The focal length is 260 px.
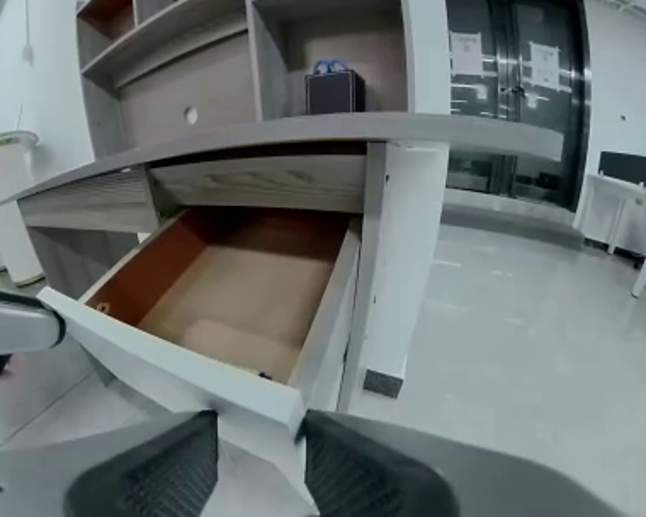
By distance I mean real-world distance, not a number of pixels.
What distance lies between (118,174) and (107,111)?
2.265ft

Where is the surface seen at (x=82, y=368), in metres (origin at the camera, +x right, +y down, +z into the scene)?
(-0.883, 0.402, 0.632)

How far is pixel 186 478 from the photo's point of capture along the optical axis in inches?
2.50

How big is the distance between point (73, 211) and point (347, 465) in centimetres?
44.9

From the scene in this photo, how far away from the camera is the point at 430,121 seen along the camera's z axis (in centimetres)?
10.1

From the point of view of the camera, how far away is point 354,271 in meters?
0.17

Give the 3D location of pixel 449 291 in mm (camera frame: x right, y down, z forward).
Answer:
(691, 166, 1379)

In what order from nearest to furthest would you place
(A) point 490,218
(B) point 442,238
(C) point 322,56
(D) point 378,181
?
1. (D) point 378,181
2. (C) point 322,56
3. (B) point 442,238
4. (A) point 490,218

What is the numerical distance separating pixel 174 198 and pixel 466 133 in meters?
0.24

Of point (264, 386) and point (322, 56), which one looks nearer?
point (264, 386)

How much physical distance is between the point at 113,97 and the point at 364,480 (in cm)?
103.0

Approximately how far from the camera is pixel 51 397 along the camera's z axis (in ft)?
1.65

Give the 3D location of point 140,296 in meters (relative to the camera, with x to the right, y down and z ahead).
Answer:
(-0.160, 0.032, 0.187)

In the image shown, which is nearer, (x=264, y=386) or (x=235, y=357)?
(x=264, y=386)

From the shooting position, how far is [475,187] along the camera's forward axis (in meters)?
2.70

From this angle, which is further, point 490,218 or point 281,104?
point 490,218

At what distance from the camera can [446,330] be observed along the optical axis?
3.532 feet

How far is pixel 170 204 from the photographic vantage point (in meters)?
0.23

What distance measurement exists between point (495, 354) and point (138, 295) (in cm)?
120.3

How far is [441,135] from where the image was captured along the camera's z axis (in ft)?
0.34

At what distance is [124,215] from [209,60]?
0.53 m

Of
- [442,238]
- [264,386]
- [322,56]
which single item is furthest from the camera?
[442,238]

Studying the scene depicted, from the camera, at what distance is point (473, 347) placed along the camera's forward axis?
0.98 meters
